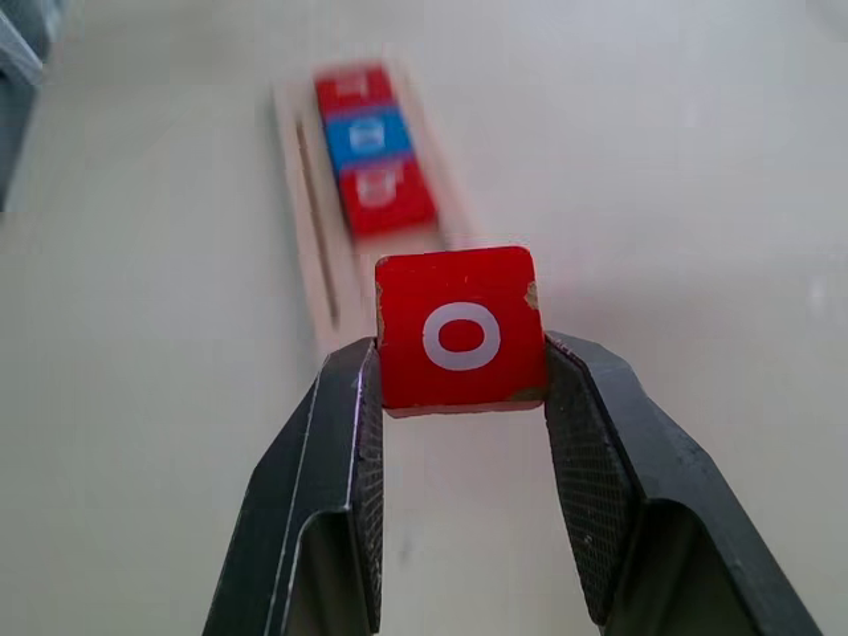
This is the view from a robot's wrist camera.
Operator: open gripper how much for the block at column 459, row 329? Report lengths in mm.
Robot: about 30 millimetres
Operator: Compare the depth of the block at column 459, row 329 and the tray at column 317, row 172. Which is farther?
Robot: the tray
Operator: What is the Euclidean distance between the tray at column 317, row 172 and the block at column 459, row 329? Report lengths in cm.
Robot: about 13 centimetres
